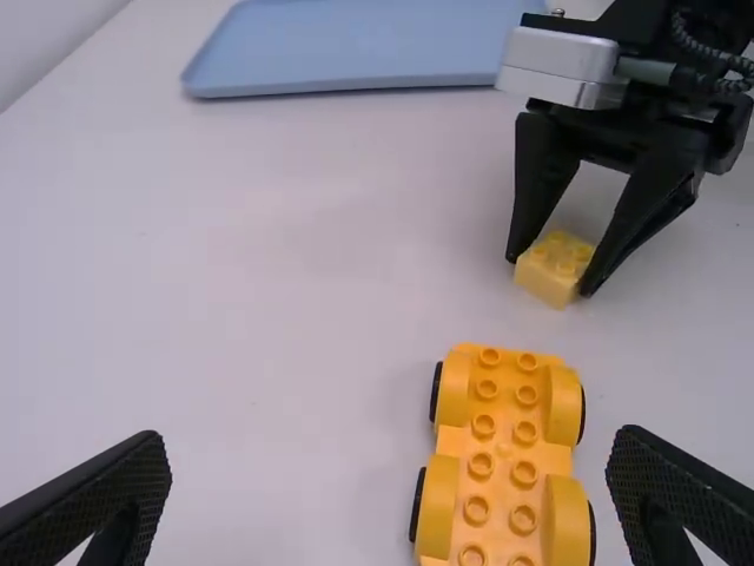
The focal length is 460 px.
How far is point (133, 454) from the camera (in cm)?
8.2
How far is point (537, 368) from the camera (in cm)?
20.0
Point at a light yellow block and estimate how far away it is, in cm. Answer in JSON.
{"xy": [550, 268], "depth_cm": 23.9}
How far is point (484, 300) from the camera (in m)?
0.25
